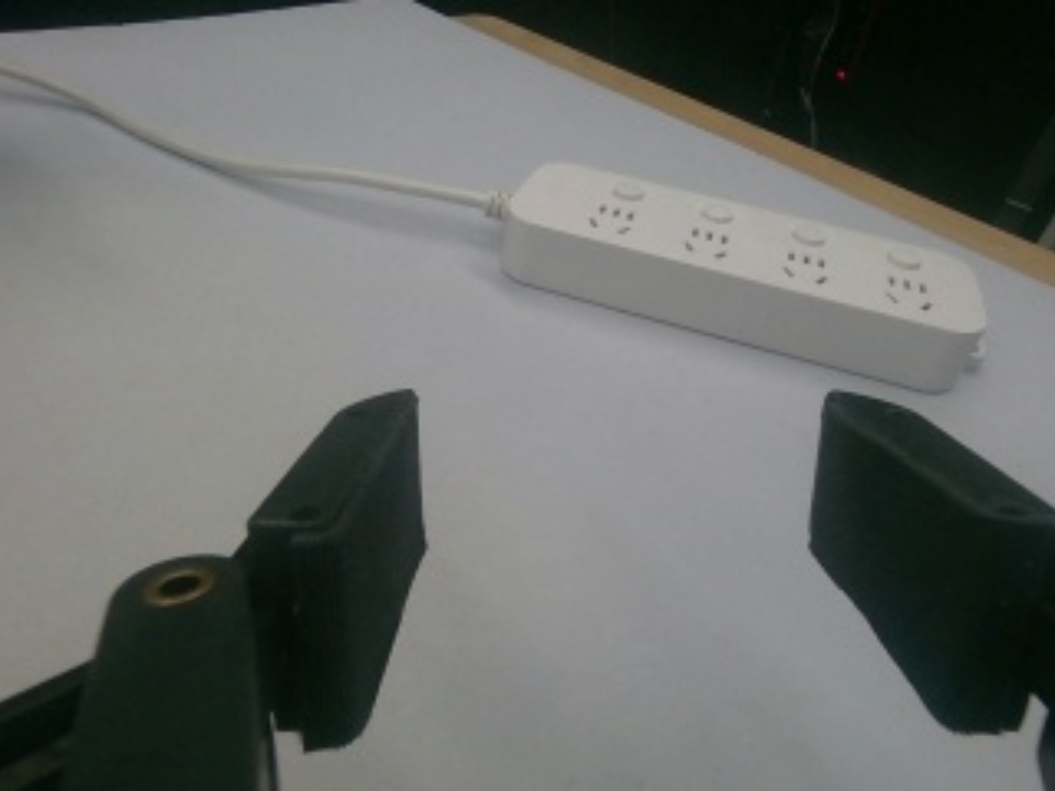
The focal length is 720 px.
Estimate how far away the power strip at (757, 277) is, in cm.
28.2
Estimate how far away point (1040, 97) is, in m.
1.465
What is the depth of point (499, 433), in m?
0.249
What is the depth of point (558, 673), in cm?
18.6
